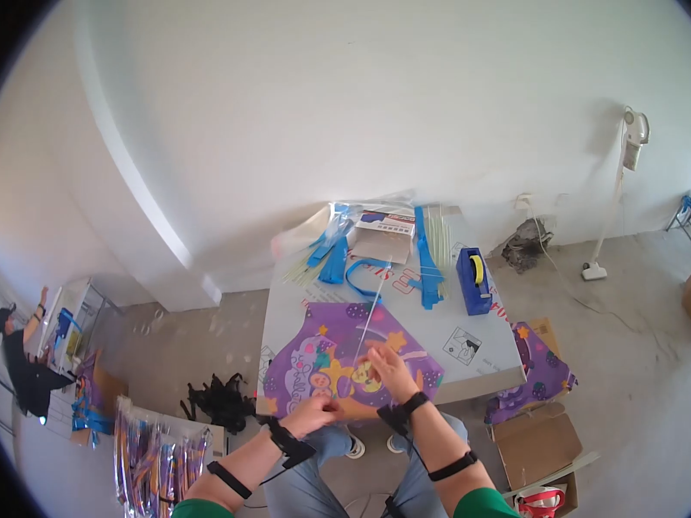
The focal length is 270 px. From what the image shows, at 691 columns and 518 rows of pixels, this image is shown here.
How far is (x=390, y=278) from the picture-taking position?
2.846ft

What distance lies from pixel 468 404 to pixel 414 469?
23.09 inches

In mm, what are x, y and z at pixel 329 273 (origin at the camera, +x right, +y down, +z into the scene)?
(-55, 50, 897)

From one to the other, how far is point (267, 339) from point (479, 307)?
65.9 cm

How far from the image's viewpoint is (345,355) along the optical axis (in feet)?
2.38

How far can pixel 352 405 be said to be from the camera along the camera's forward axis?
0.63 meters

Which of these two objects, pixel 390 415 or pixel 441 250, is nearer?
pixel 390 415

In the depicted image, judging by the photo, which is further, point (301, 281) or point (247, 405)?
point (247, 405)

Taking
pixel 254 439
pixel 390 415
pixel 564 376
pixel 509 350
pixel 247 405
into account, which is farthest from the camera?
pixel 247 405

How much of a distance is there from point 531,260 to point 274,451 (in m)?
1.56

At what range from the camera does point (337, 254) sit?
3.124 ft

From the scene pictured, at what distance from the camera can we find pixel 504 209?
1.09 meters

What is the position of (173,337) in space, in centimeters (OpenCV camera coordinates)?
(-106.7, 46.9, 133.0)

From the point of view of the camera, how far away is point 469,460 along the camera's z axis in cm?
31.1

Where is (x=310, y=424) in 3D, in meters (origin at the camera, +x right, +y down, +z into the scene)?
(-0.068, 0.292, 0.404)

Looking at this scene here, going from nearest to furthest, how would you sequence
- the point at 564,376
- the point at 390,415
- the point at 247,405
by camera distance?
the point at 390,415, the point at 564,376, the point at 247,405

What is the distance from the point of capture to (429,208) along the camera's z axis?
1064 millimetres

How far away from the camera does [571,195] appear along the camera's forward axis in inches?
38.47

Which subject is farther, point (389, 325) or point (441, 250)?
point (441, 250)

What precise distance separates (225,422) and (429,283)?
109.8cm

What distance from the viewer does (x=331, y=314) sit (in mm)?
806

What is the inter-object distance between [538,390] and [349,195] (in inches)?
43.96

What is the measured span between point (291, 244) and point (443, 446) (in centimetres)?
84.0
